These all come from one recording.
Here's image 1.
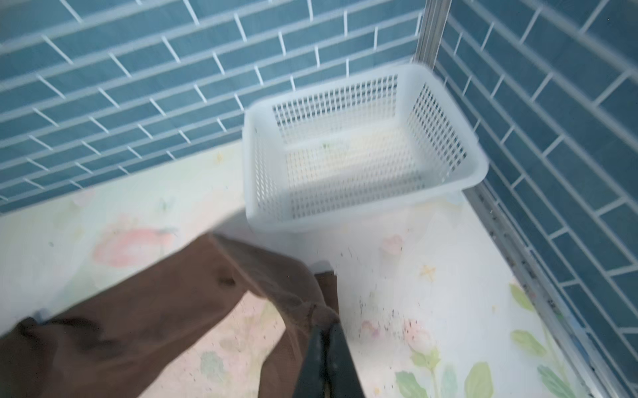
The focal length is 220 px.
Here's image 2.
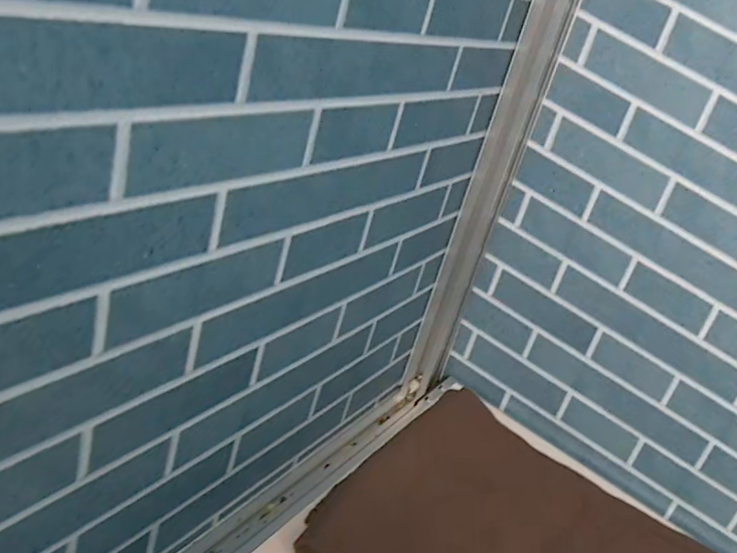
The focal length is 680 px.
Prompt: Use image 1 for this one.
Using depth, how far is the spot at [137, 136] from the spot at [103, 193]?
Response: 0.158 m

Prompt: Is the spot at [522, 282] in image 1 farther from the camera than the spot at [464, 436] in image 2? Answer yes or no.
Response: No

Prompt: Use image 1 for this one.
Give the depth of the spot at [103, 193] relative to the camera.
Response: 0.526 m

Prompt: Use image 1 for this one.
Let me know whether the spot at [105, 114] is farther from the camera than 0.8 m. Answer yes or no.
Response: No

